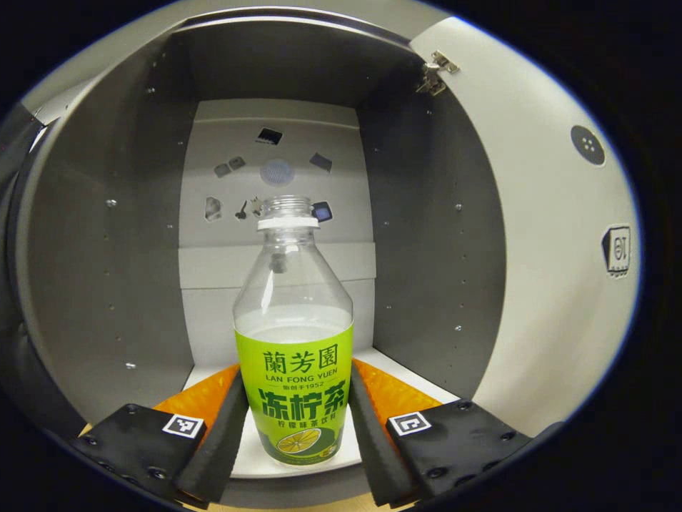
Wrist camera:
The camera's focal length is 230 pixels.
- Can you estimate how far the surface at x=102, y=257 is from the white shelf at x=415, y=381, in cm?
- around 40.9 cm
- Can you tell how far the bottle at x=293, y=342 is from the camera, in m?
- around 0.086 m
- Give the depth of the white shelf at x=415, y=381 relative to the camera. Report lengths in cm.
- around 28.3 cm
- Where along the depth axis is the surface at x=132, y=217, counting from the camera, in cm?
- around 15.3 cm
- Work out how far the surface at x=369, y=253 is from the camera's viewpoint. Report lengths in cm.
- around 40.8 cm
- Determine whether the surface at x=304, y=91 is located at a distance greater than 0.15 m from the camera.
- yes
